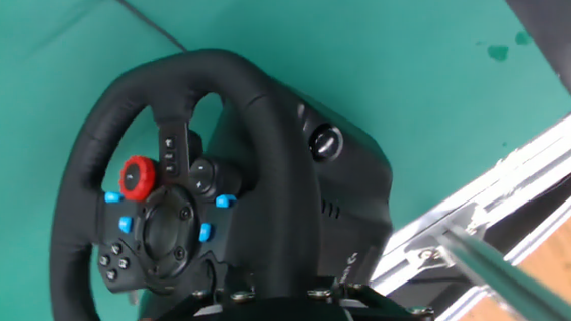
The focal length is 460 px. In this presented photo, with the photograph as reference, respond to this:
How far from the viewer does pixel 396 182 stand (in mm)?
500

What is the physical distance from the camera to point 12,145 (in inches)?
18.58

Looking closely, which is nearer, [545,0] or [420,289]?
[545,0]

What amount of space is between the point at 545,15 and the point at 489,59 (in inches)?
2.68

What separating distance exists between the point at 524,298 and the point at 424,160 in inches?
7.58

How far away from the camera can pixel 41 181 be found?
47.9 centimetres

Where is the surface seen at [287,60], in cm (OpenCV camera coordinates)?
(0.2, -10.3, 47.3)

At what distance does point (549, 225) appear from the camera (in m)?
0.544

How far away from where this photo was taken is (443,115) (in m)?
0.491

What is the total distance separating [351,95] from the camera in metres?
0.483

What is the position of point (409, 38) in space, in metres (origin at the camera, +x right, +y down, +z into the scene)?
(0.128, -0.125, 0.475)

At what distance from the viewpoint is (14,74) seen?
462 mm

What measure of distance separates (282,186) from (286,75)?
0.265 metres

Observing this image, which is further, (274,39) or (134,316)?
(134,316)

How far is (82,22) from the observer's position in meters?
0.458

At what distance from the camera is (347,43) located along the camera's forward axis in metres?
0.473

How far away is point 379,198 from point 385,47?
0.523 feet

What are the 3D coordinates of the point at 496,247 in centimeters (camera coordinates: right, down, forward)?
(24.9, 10.3, 54.0)

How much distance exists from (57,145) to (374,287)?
374 millimetres

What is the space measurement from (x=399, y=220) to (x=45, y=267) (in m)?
0.390
